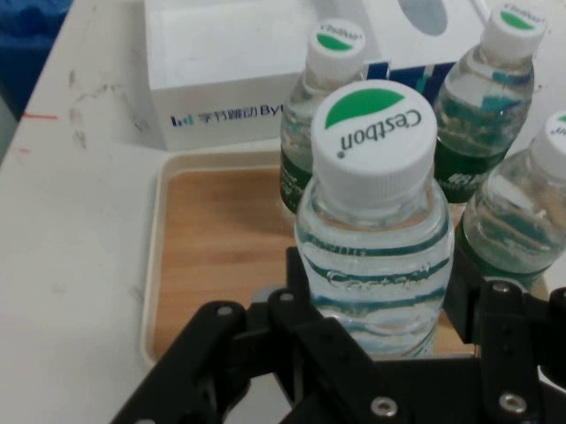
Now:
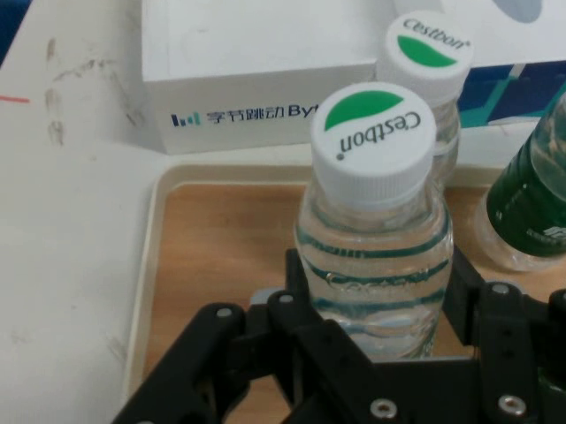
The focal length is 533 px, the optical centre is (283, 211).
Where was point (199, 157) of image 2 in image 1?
[193, 152]
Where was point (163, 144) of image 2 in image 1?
[164, 140]
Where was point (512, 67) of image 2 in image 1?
[424, 68]
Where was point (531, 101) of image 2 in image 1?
hidden
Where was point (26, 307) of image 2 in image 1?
[63, 267]
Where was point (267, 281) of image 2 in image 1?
[250, 238]
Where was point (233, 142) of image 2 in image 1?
[219, 139]
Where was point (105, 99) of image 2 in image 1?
[117, 113]
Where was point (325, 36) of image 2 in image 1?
[288, 58]
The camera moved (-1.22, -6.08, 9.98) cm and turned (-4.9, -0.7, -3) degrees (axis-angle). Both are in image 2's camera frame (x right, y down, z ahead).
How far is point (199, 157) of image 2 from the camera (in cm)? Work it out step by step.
In image 1: (193, 152)
Lens distortion: small
Corrected for the turn = (193, 152) rotated by (4.9, 0.7, 3) degrees = (203, 101)
Parallax in y = 101 − 157 = -56 px
Pixels from centre = 101 − 211 = -110 px
Depth = (focal length × move down − pixels from centre × move ahead) ÷ parallax = (533 × (-6.08) − (-110) × 9.98) ÷ (-56) = (-3240.64 − (-1097.8)) ÷ (-56) = -2142.84 ÷ (-56) = 38.3 cm
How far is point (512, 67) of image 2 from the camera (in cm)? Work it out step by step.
In image 1: (424, 68)
Lens distortion: small
Corrected for the turn = (424, 68) rotated by (4.9, 0.7, 3) degrees = (444, 25)
Parallax in x = 444 − 512 = -68 px
Pixels from centre = 444 − 283 = 161 px
Depth = (focal length × move right − pixels from centre × move ahead) ÷ parallax = (533 × (-1.22) − 161 × 9.98) ÷ (-68) = (-650.26 − 1606.78) ÷ (-68) = -2257.04 ÷ (-68) = 33.2 cm
